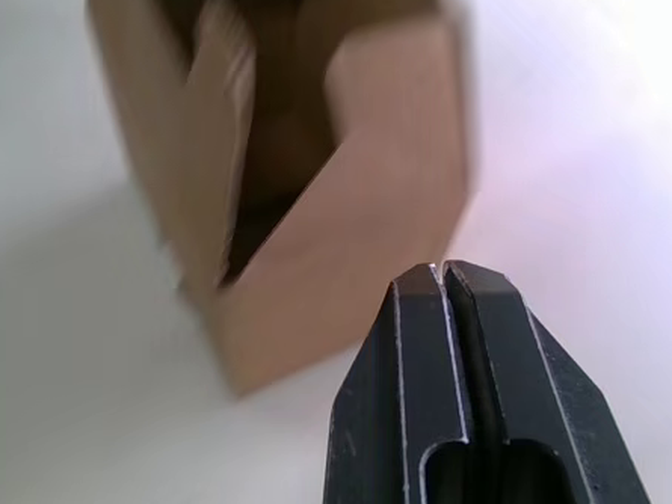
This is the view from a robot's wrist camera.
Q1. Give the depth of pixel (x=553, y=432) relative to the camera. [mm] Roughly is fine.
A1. 59 mm.

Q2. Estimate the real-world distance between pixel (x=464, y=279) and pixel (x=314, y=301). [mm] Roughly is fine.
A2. 74 mm.

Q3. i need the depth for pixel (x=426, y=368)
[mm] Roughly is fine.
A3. 66 mm.

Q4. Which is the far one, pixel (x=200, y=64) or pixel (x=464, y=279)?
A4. Pixel (x=200, y=64).

